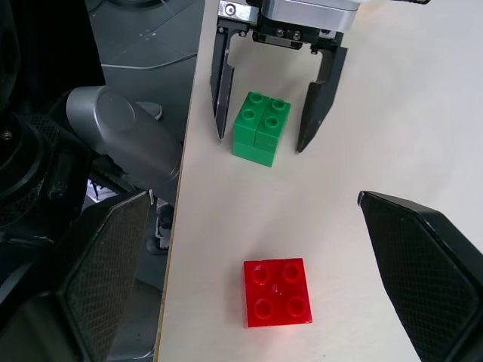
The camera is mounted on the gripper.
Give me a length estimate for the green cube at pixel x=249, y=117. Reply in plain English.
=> End to end, the green cube at pixel x=249, y=117 spans about 3.9 centimeters.
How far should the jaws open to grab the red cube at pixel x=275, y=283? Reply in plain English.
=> Side to side, the width of the red cube at pixel x=275, y=283 is about 3.1 centimeters.
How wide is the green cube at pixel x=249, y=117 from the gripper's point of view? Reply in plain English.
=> The green cube at pixel x=249, y=117 has a width of 1.6 centimeters.
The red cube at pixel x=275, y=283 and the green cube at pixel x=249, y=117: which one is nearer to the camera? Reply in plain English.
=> Between the green cube at pixel x=249, y=117 and the red cube at pixel x=275, y=283, the nearer to the camera turns out to be the red cube.
